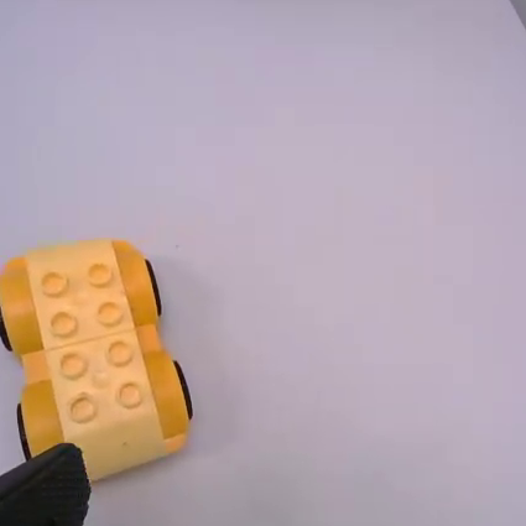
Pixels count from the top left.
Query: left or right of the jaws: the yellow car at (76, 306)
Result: left
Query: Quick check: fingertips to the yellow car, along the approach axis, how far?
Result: 8.8 centimeters
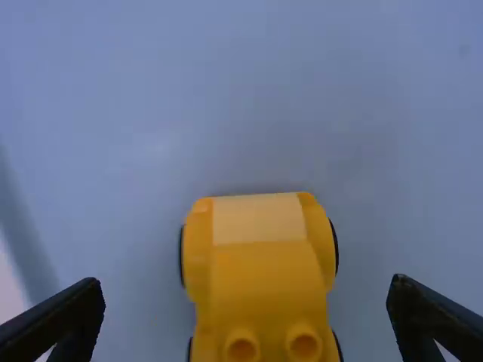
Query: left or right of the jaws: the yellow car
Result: right
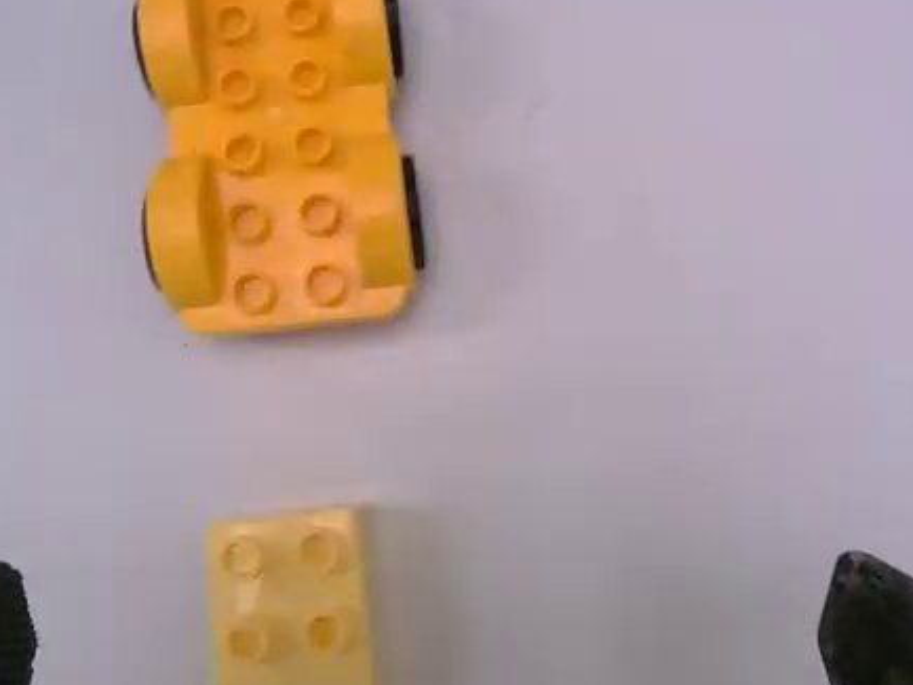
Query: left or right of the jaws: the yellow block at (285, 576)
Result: left
